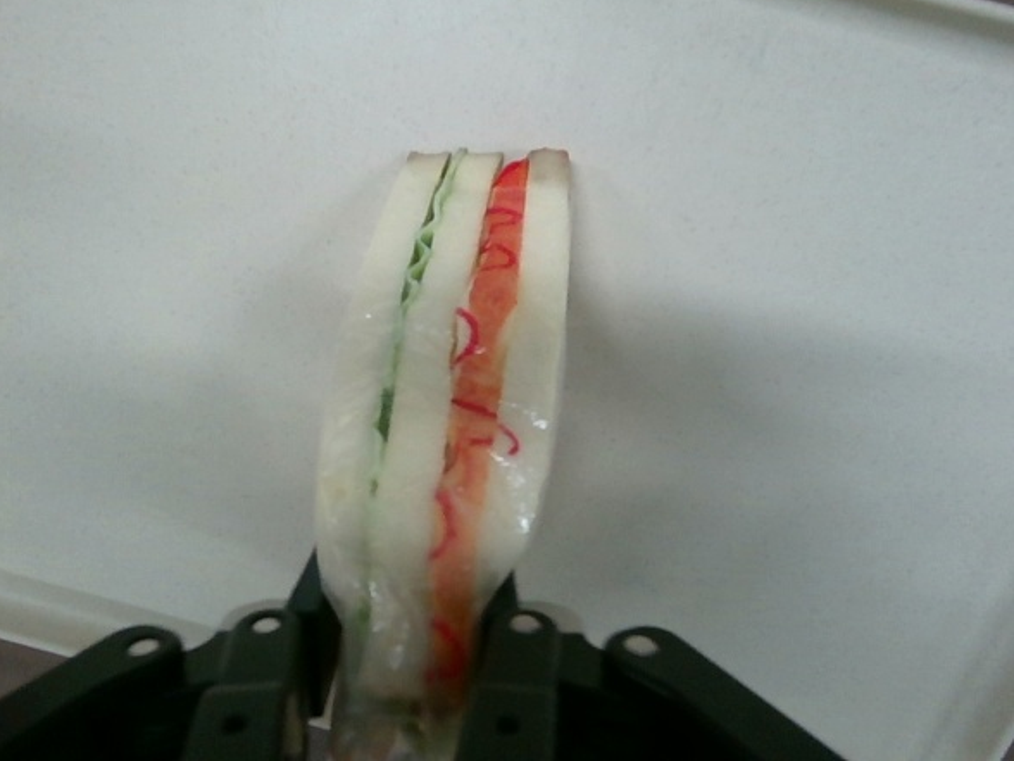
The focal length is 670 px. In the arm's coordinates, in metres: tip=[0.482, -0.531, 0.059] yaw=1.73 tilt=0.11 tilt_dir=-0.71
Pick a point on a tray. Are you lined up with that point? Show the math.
Tray: at (169, 123)
Spot straight below the gripper: (417, 570)
Gap right in the image: about -0.079 m
Gap up in the image: about 0.111 m
Image right, in the arm's axes = (cos(yaw), sin(yaw)) = (cos(1.73), sin(1.73)) = (-0.159, 0.987)
Image up, in the arm's axes = (-sin(yaw), cos(yaw)) = (-0.987, -0.159)
Move = gap right * image right + gap up * image up = -0.079 * (-0.159, 0.987) + 0.111 * (-0.987, -0.159) = (-0.097, -0.096) m
New position = tip + move = (0.482, -0.531) + (-0.097, -0.096) = (0.385, -0.627) m
Length of the move = sqrt((-0.097)^2 + (-0.096)^2) = 0.136 m
Lined up (within 0.02 m)? 0.136 >= 0.02, so no
